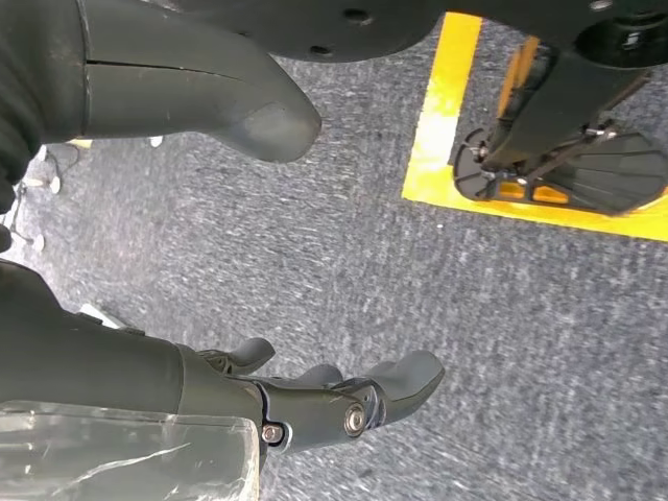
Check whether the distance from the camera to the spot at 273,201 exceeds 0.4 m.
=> yep
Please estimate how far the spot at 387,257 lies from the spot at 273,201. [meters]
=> 0.280 m
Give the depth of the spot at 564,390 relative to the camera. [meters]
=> 0.544 m
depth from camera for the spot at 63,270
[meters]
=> 1.396 m
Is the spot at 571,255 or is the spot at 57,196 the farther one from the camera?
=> the spot at 57,196
